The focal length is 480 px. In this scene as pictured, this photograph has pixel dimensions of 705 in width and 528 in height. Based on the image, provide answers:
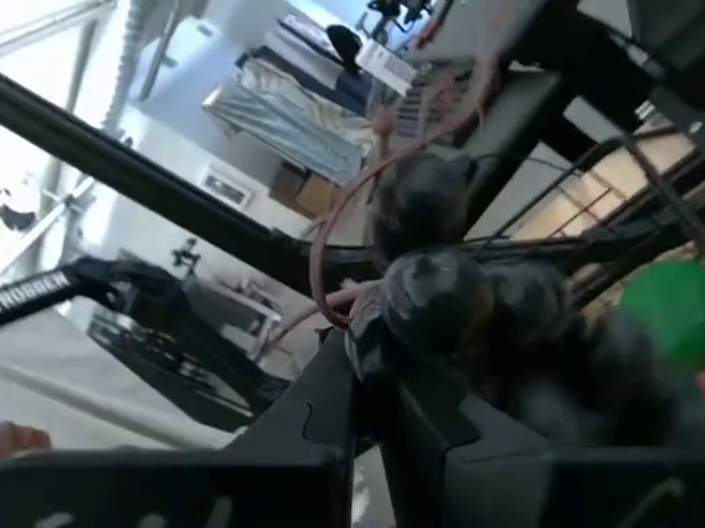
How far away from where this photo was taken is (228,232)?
1.510ft

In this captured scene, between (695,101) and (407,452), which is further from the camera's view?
(695,101)

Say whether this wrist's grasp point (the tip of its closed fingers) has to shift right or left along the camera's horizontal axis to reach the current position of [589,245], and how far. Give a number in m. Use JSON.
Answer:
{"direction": "right", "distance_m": 0.205}

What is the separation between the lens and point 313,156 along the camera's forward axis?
5139 millimetres

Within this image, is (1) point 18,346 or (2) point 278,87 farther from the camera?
(2) point 278,87

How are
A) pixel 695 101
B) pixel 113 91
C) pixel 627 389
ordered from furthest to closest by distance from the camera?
1. pixel 113 91
2. pixel 695 101
3. pixel 627 389

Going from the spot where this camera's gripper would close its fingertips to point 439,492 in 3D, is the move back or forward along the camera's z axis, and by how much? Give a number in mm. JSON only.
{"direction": "back", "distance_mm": 44}

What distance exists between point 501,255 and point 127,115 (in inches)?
212.52

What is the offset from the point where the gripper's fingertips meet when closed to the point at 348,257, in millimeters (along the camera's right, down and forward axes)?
(-8, -26, 365)

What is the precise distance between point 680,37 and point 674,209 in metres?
0.127

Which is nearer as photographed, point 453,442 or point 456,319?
point 453,442

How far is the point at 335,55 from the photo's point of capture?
5.006 metres

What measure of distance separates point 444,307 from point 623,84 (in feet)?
2.268

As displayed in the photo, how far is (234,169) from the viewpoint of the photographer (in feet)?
17.232

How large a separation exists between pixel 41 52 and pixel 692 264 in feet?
15.387

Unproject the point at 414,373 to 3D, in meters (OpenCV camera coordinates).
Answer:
(0.011, 0.019, 0.083)

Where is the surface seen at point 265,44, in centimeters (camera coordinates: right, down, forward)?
(-93.4, -233.3, 500.6)

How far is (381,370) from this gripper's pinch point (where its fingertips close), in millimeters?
25

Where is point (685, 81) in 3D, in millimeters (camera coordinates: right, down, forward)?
(232, -128, 347)

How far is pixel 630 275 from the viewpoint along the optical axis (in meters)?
0.435

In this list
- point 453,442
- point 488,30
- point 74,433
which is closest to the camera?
point 453,442

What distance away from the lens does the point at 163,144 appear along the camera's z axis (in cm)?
505.5

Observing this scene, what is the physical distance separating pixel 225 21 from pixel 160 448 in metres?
4.519

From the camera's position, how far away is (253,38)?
4.983 meters

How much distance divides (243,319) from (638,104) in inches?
114.65

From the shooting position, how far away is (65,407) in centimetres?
180.6

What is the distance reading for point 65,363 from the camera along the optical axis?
1955 mm
